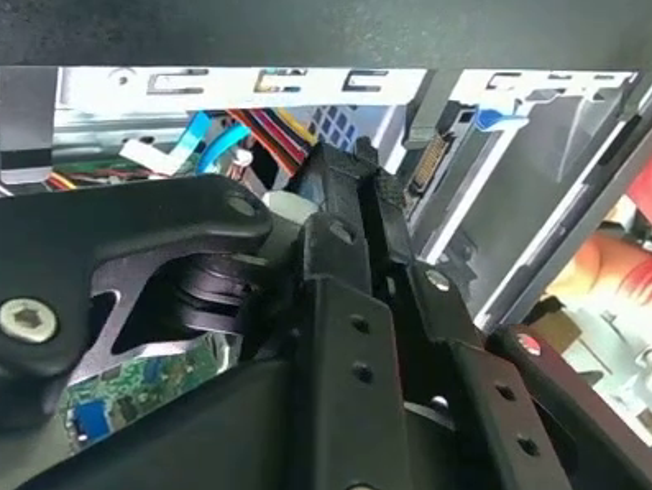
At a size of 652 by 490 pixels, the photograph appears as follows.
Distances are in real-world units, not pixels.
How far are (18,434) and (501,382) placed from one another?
6.5 cm

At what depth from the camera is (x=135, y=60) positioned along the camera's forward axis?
0.343 ft

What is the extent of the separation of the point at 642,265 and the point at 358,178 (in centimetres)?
78.8

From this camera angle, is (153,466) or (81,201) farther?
(81,201)

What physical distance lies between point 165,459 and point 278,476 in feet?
0.042

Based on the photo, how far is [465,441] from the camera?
0.088m

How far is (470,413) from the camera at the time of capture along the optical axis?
90 mm

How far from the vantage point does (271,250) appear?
0.114 m

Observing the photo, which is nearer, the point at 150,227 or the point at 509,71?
the point at 150,227

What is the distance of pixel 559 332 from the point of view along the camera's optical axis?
8.983 ft

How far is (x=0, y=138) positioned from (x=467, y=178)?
6.45 inches

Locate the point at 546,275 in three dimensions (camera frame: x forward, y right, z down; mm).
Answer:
(278, 92, 13)

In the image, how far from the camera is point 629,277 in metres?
0.834

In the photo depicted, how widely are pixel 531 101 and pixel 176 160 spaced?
145mm

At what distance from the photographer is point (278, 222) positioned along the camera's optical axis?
120mm

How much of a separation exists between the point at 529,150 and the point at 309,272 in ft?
0.665

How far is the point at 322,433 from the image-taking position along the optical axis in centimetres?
7.0

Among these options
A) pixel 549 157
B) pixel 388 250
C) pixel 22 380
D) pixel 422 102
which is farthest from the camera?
pixel 549 157

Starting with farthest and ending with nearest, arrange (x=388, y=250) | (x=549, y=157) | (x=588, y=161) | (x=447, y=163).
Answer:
(x=549, y=157)
(x=588, y=161)
(x=447, y=163)
(x=388, y=250)

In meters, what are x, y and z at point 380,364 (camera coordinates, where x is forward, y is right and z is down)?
(0.086, 0.007, 0.015)

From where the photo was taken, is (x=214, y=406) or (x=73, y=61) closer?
(x=214, y=406)

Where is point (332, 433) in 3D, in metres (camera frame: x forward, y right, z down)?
(0.071, 0.001, 0.020)

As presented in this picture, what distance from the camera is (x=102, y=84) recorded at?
0.112 m
